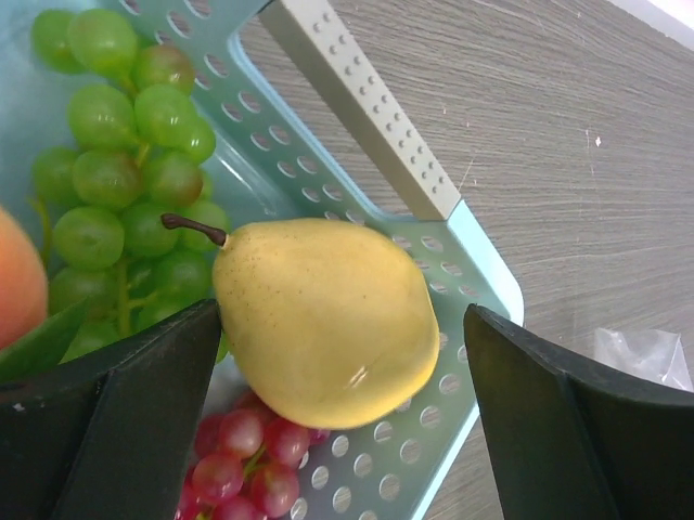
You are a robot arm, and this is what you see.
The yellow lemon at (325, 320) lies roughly 1.9 cm from the fingertips.
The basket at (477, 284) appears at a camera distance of 15.3 cm.
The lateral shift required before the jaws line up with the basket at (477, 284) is 4.9 cm right.
